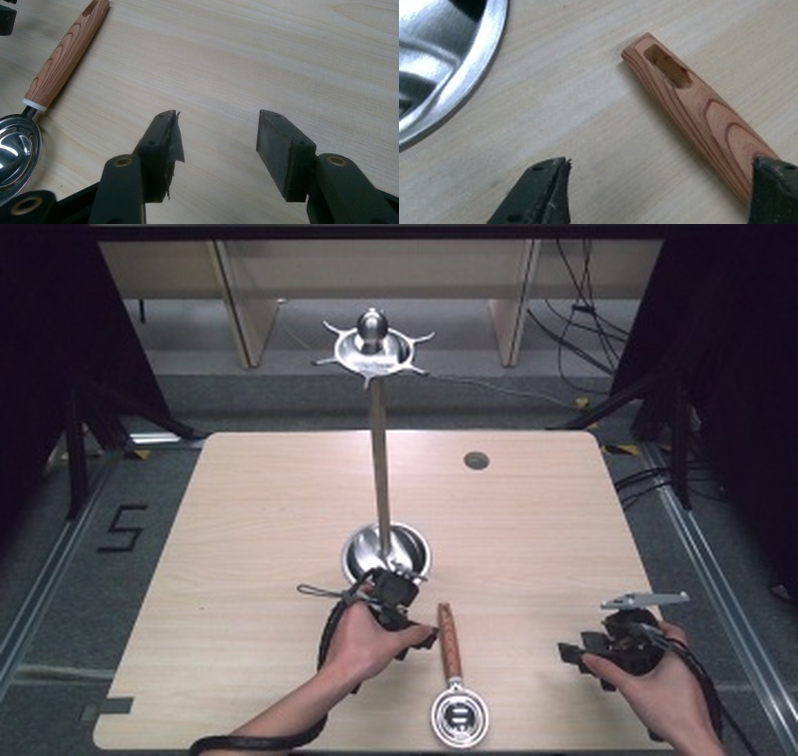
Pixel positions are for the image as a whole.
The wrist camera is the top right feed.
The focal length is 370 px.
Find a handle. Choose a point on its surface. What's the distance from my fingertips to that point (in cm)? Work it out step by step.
Where the fingertips would meet: pixel (661, 182), depth ≈ 11.4 cm
Handle: pixel (700, 111), depth ≈ 14.6 cm
Ahead = object depth − fingertip depth = 14.6 − 11.4 = 3.2 cm
Right of the fingertips ≈ 1.8 cm
Down from the fingertips ≈ -2.6 cm
Distance = √(ahead² + right² + down²) = √(3.2² + 1.8² + (-2.6)²) = 4.5 cm
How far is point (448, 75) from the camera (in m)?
0.140
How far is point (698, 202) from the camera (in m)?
0.152
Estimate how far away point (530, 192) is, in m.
0.078
